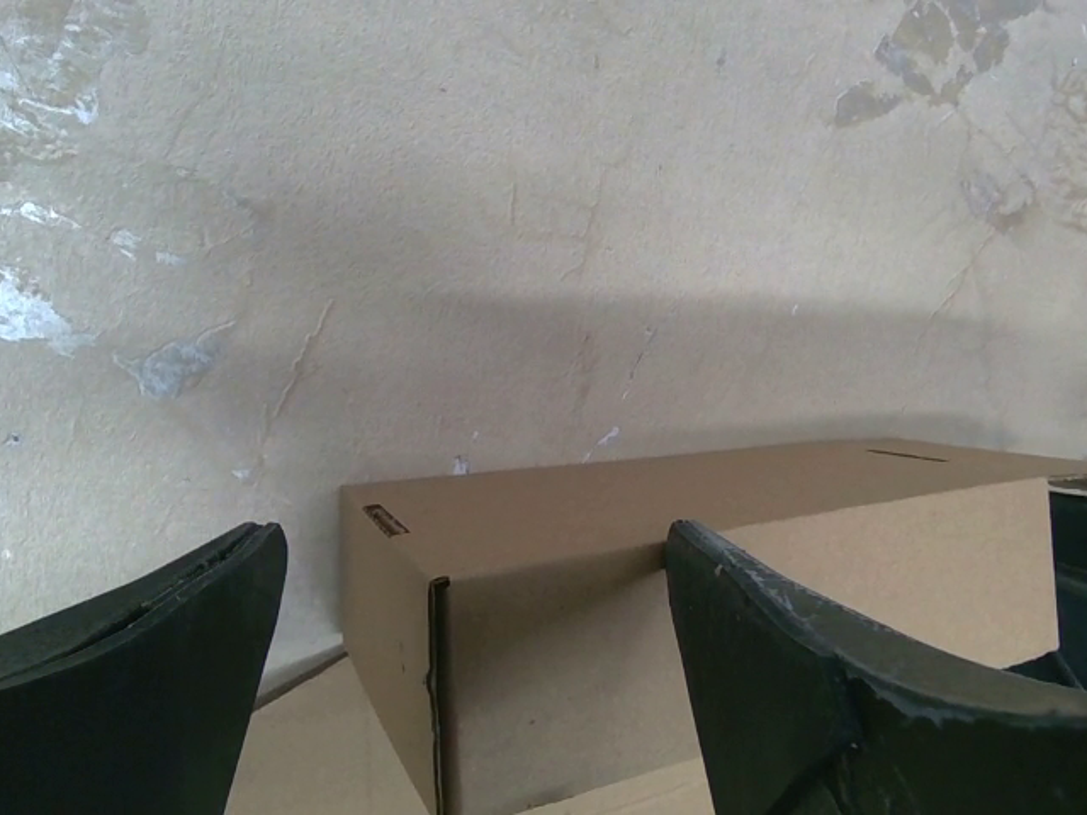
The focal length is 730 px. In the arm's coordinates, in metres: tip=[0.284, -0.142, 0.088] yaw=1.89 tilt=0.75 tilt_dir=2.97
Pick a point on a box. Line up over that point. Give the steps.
Box: pixel (506, 603)
Going straight down, the gripper lands at: (472, 537)
Offset right in the picture ~ 0.001 m
Offset up in the picture ~ -0.009 m
Picture right, in the arm's axes = (cos(yaw), sin(yaw)) = (cos(1.89), sin(1.89)) = (-0.314, 0.949)
Picture up, in the arm's axes = (-sin(yaw), cos(yaw)) = (-0.949, -0.314)
Move = offset right * picture right + offset up * picture up = 0.001 * (-0.314, 0.949) + (-0.009) * (-0.949, -0.314) = (0.008, 0.004) m
Target = tip + move = (0.284, -0.142) + (0.008, 0.004) = (0.292, -0.138) m
Length of the move = sqrt(0.008**2 + 0.004**2) = 0.009 m
Lined up before the move (within 0.02 m)? 0.009 < 0.02, so yes
